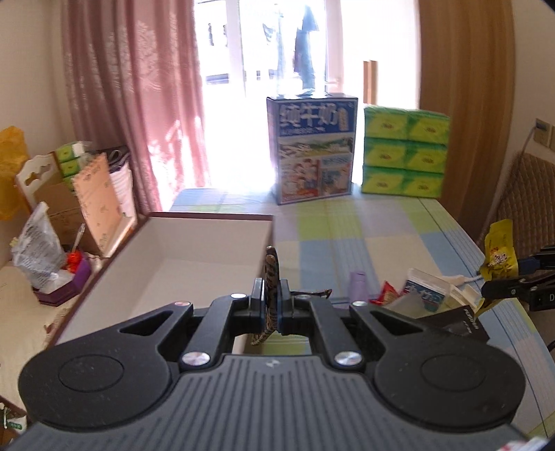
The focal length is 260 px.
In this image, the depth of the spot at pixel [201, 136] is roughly 148.1cm.
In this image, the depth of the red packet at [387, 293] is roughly 39.7cm.
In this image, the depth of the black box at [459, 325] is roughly 30.0cm.
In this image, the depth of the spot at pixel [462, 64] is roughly 56.3cm.
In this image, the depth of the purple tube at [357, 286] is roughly 42.0cm.
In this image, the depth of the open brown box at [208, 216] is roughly 45.5cm.
